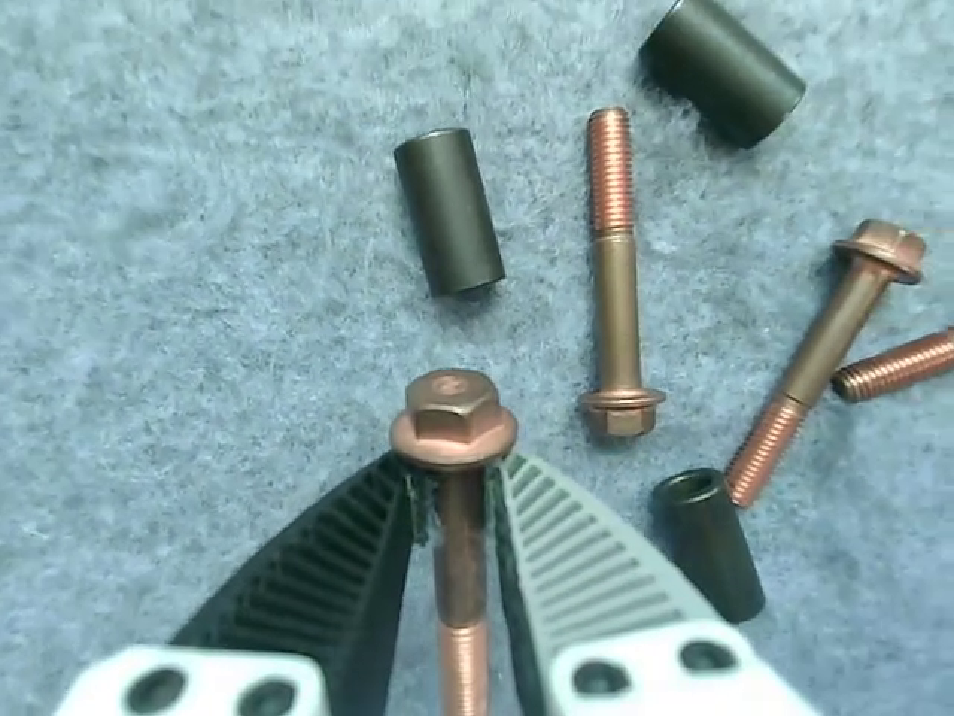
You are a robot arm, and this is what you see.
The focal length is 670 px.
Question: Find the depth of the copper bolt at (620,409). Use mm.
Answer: 154 mm.

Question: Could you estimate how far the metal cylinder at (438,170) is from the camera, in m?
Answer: 0.146 m.

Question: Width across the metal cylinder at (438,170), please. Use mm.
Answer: 17 mm.

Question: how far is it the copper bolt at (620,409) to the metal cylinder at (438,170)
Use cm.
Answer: 6.7 cm.

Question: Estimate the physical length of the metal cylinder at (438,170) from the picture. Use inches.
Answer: 1.3 in.

